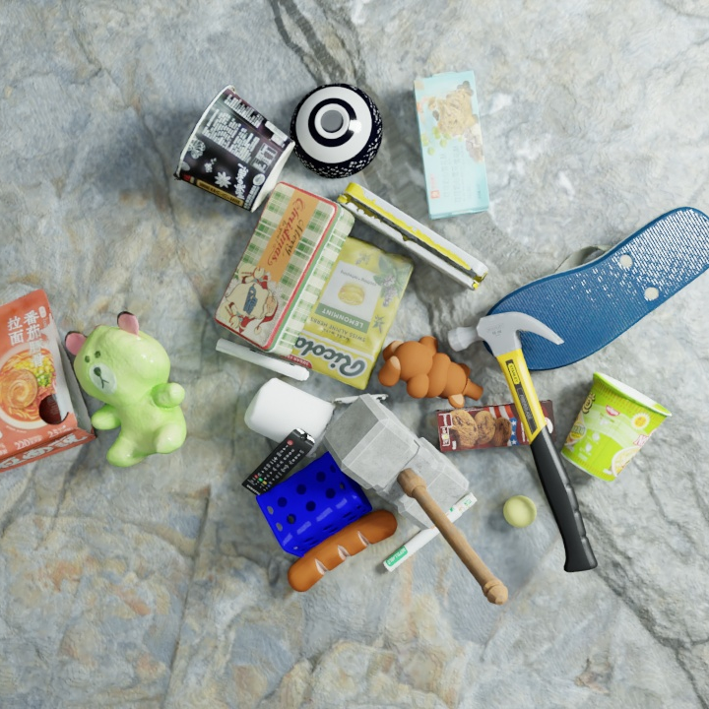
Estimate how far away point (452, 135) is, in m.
1.105
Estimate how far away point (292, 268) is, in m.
1.126
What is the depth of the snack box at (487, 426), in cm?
114.1
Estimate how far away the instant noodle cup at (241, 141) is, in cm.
114.3
